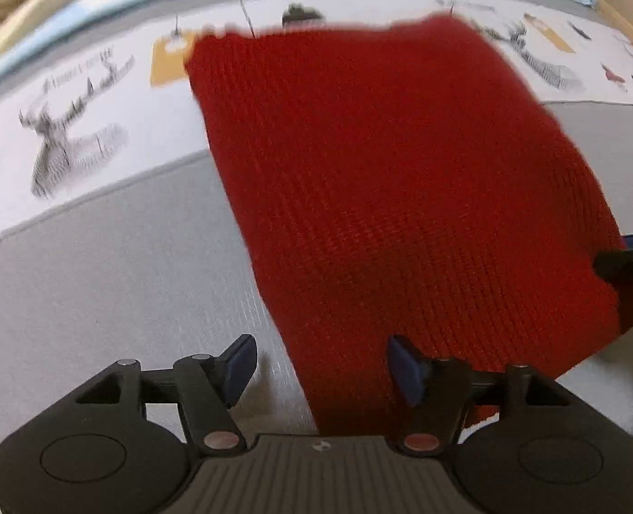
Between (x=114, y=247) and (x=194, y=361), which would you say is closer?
(x=194, y=361)

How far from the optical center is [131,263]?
0.21 m

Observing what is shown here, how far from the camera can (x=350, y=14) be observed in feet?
1.18

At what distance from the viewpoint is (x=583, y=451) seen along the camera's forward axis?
4.5 centimetres

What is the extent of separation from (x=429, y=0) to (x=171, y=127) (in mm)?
433

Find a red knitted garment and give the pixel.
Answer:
(402, 192)

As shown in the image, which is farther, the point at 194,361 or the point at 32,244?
the point at 32,244

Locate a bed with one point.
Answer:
[105,274]

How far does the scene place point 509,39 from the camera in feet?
1.19

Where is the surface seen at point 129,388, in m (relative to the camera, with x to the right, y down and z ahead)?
(-0.050, 0.035, 0.076)

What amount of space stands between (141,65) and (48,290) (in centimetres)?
26.8

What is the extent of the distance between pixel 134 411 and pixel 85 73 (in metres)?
0.45

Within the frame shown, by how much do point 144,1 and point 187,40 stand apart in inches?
8.79

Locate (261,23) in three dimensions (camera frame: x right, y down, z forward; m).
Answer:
(-0.070, -0.288, 0.344)

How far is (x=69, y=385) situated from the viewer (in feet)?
0.58

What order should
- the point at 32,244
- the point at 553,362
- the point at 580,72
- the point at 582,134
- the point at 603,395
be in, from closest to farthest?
the point at 553,362, the point at 603,395, the point at 32,244, the point at 582,134, the point at 580,72

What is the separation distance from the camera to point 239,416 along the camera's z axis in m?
0.18

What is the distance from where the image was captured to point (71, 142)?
0.27 meters

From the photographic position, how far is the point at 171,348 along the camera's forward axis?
19.2cm
